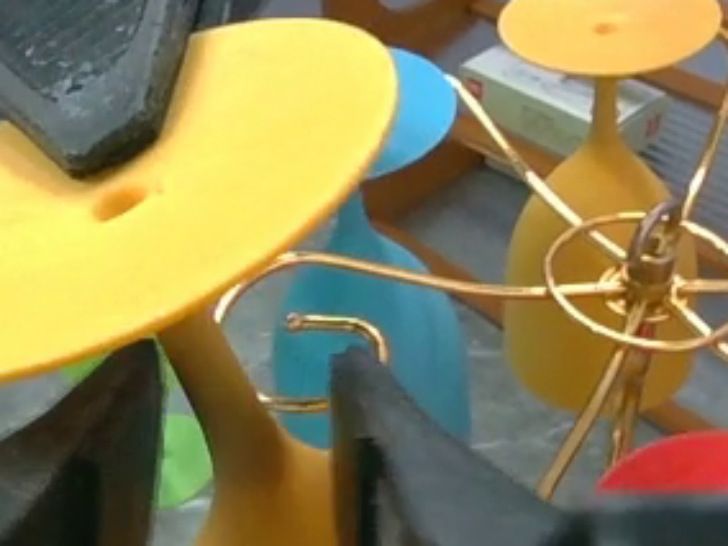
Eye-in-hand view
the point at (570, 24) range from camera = 14.4 in
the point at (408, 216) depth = 32.1 in
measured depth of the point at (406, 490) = 3.5 in
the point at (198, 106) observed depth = 5.1 in
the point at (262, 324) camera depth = 29.1 in
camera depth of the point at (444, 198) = 32.7 in
